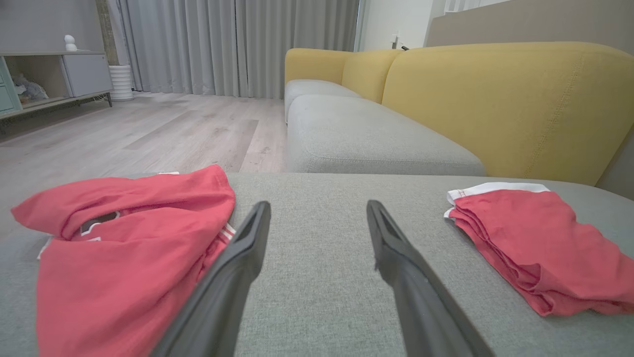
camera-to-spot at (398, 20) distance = 2.04 metres
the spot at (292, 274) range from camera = 0.21 metres
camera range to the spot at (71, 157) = 1.24 metres
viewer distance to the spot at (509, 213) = 0.25 metres
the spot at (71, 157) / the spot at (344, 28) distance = 3.29 metres
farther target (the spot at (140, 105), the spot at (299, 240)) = the spot at (140, 105)
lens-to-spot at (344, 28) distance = 3.22 metres
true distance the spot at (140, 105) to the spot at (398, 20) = 2.64 metres
